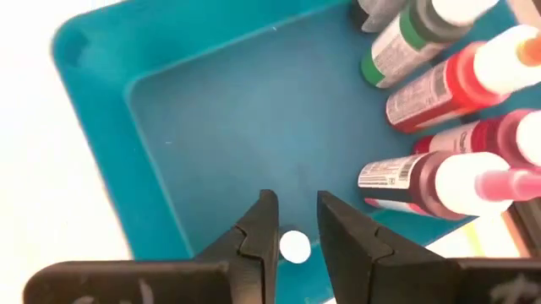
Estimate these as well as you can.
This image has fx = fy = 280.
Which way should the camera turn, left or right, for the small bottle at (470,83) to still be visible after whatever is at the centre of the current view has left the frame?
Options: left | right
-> right
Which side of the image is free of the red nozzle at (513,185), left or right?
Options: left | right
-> left
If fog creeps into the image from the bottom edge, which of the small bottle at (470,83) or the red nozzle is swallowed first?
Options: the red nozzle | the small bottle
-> the red nozzle
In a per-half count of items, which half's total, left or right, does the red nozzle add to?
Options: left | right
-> right
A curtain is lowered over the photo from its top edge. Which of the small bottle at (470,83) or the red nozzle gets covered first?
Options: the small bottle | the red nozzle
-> the small bottle
